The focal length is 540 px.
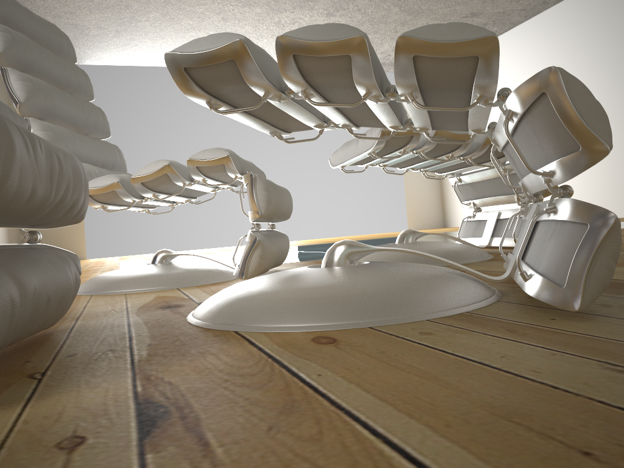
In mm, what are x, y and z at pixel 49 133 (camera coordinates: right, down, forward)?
(-757, -244, 1555)

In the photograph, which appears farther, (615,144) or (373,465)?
(615,144)

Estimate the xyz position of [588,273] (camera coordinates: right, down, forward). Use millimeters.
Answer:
(316, 64, 616)

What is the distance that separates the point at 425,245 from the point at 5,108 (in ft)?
3.91

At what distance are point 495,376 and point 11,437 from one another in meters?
0.37

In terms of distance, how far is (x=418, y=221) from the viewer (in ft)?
27.3

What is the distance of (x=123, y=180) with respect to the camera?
1535mm

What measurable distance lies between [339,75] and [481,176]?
124cm

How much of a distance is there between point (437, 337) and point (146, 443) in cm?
35

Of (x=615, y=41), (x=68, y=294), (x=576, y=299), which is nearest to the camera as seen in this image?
(x=576, y=299)

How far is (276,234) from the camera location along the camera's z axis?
72.0 inches

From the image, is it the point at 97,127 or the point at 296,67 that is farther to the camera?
the point at 97,127

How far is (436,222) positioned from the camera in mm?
8434

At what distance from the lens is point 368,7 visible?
5.76m

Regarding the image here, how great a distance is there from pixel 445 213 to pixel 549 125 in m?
7.99

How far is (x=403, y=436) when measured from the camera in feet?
1.10

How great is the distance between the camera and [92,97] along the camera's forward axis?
2.07 metres

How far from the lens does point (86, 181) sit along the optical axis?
2.90ft

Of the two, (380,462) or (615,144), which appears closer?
(380,462)

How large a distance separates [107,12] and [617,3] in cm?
507

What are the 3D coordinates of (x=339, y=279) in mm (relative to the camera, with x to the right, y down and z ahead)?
(42, 94, 827)

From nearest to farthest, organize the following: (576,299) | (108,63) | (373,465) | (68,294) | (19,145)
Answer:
(373,465) < (19,145) < (576,299) < (68,294) < (108,63)

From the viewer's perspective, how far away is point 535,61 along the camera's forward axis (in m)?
6.47
